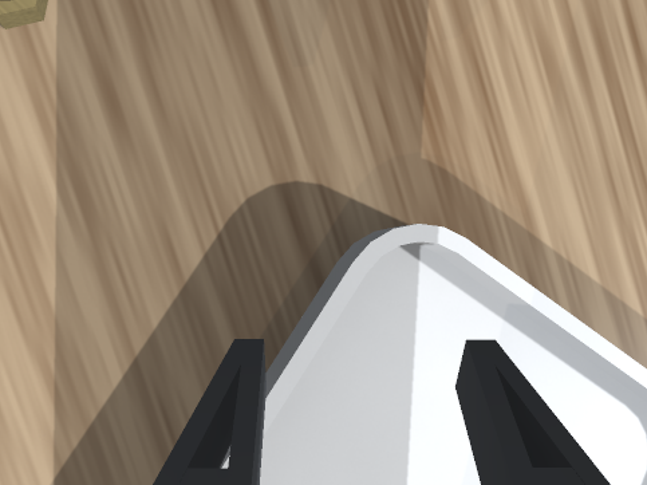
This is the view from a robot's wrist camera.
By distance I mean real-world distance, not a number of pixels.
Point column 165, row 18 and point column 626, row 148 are 5.6 inches apart.
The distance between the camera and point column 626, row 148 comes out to 7.2 inches.
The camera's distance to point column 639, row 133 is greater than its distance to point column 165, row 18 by 1.2 inches.
